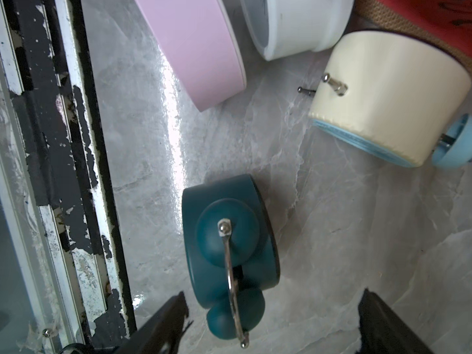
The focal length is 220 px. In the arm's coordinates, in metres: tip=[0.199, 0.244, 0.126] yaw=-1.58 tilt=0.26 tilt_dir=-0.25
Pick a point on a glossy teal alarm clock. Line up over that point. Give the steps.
Glossy teal alarm clock: at (231, 251)
Spot straight below the gripper: (264, 255)
Offset right in the picture ≈ -0.018 m
Offset up in the picture ≈ 0.012 m
Picture right, in the arm's axes = (cos(yaw), sin(yaw)) = (cos(-1.58), sin(-1.58)) = (-0.009, -1.000)
Picture up, in the arm's axes = (-sin(yaw), cos(yaw)) = (1.000, -0.009)
Move = offset right * picture right + offset up * picture up = -0.018 * (-0.009, -1.000) + 0.012 * (1.000, -0.009) = (0.012, 0.018) m
New position = tip + move = (0.199, 0.244) + (0.012, 0.018) = (0.211, 0.262) m
Distance to move = sqrt(0.012^2 + 0.018^2) = 0.022 m
Lined up before the move (within 0.02 m)? 0.022 >= 0.02, so no
